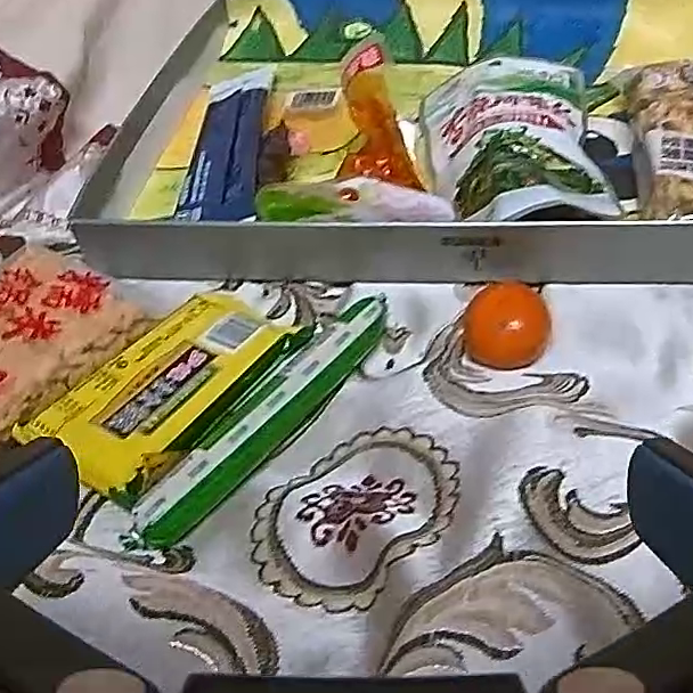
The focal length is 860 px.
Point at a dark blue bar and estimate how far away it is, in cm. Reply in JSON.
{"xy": [230, 162], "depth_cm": 42.2}
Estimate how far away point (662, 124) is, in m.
0.374
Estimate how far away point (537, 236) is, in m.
0.335
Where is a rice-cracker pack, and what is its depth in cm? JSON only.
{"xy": [14, 350], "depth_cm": 30.8}
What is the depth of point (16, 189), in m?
0.456
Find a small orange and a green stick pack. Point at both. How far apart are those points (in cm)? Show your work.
Small orange: pixel (506, 321), depth ≈ 31.5 cm
Green stick pack: pixel (276, 435), depth ≈ 28.4 cm
Gap in the image plane ≈ 9.1 cm
Depth gap = 31.5 − 28.4 = 3.1 cm
Straight-line distance = √(gap in the image plane² + depth gap²) = √(9.1² + 3.1²) = 9.6 cm
